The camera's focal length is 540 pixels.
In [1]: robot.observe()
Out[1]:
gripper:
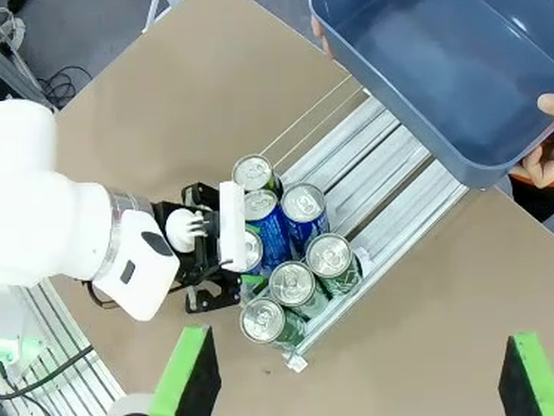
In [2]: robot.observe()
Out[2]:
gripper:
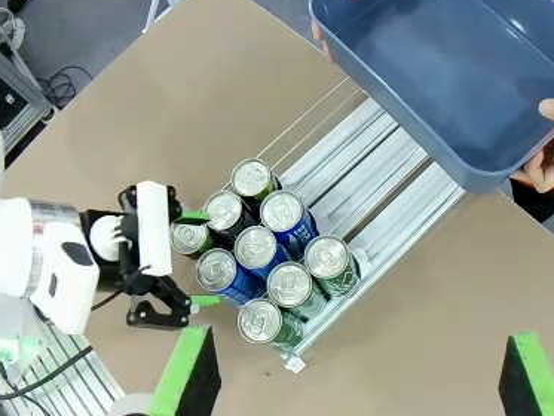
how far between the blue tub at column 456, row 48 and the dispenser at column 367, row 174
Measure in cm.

About 24.4 centimetres.

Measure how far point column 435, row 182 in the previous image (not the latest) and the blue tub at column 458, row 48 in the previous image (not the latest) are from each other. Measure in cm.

About 21.8 centimetres.

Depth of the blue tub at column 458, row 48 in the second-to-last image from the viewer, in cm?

About 57.3 centimetres.

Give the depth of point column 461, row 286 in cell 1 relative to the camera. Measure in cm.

About 68.3 centimetres.

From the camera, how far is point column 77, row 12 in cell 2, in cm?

About 232.7 centimetres.

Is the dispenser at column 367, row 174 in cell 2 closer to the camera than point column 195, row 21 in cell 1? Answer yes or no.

Yes.

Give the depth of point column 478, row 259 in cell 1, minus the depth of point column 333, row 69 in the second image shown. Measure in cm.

-15.7 centimetres.

